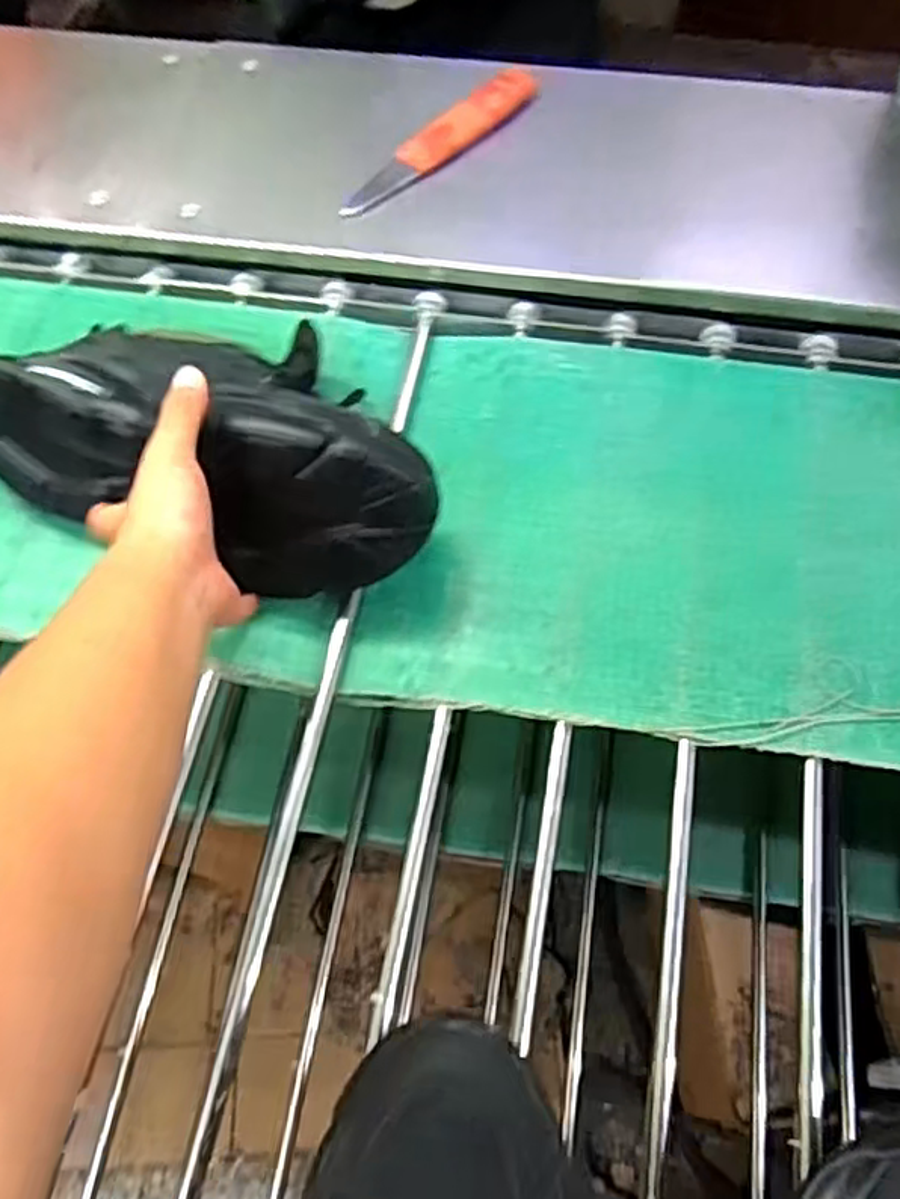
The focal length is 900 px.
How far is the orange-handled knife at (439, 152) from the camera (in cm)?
68.4
